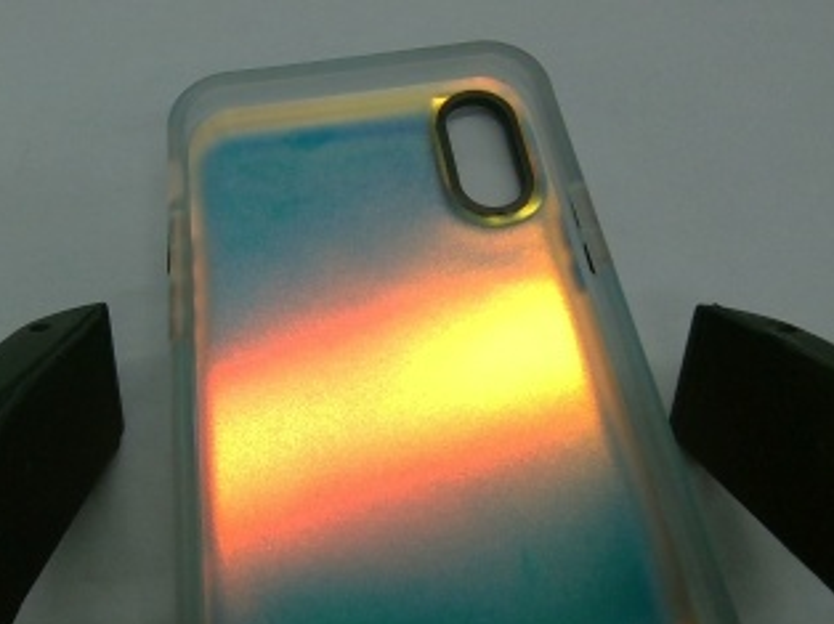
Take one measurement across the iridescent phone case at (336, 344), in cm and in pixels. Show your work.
Physical span ~ 8.2 cm
Endpoints: (172, 348), (637, 337)
Span in the image = sqrt((637 - 172)**2 + (348 - 337)**2) = 465 px
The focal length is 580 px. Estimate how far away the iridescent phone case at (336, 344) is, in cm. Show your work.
Distance from the camera = focal length * physical span / span in the image = 580 * 8.2 / 465 = 10.2 cm
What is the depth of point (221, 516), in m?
0.09
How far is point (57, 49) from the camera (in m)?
0.14
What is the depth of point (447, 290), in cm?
10.6
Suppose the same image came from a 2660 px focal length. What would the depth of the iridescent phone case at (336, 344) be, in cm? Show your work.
Distance from the camera = focal length * physical span / span in the image = 2660 * 8.2 / 465 = 46.9 cm
